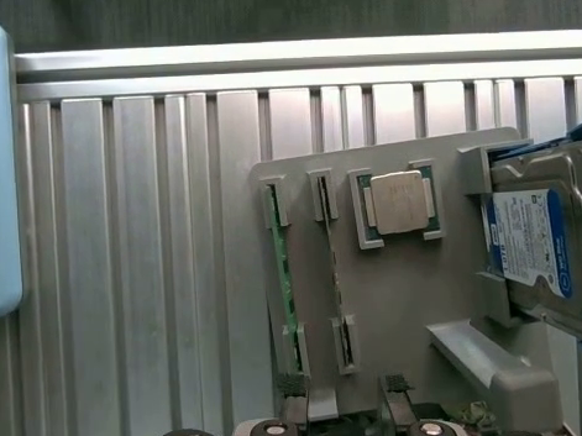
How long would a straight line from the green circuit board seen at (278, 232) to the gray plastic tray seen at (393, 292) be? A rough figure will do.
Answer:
99 millimeters
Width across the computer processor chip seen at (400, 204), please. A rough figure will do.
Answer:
39 millimeters
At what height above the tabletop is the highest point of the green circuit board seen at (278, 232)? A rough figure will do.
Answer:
28 millimeters
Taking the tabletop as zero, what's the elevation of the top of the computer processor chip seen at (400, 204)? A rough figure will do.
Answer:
20 millimeters
